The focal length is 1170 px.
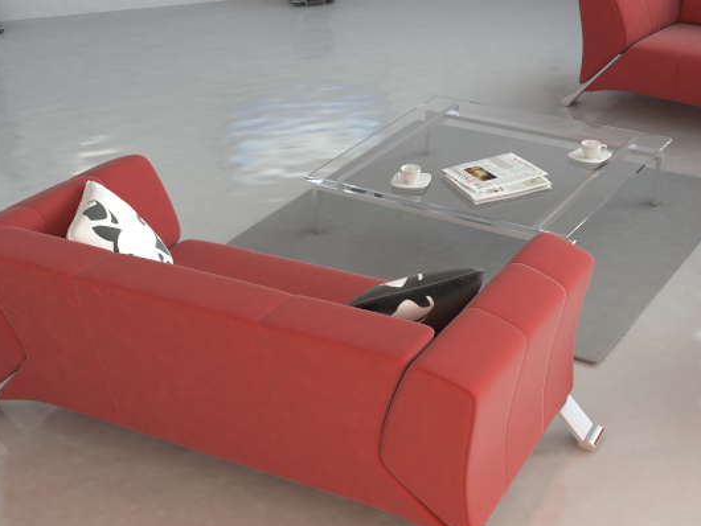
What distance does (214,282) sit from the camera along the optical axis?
123 inches

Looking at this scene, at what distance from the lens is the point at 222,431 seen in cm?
329

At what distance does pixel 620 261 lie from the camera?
4.70m

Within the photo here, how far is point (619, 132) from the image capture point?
16.9 ft

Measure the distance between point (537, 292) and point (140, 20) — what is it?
18.1ft

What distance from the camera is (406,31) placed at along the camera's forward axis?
298 inches

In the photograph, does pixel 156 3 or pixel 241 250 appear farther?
pixel 156 3

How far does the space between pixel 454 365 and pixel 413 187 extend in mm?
1974

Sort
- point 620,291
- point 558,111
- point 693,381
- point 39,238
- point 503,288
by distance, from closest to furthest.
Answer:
point 503,288 → point 39,238 → point 693,381 → point 620,291 → point 558,111

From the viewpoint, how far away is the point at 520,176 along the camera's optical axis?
15.4ft

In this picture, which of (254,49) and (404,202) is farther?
(254,49)

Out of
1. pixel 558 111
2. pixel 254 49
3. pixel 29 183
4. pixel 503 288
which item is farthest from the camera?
pixel 254 49

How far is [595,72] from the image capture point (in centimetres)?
608

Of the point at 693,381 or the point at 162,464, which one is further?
the point at 693,381

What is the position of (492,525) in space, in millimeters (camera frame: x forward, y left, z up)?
(3334, -405, -748)

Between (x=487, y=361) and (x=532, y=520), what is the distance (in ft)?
2.48

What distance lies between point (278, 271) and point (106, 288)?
33.7 inches

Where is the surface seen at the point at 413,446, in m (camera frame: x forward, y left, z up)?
(2.92, -0.16, -0.46)

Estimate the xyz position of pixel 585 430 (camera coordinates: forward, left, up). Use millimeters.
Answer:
(3650, -730, -521)

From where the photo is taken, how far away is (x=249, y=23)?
786 cm

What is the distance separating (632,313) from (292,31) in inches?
157

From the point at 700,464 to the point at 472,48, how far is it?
414cm

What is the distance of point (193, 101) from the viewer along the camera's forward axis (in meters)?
6.55
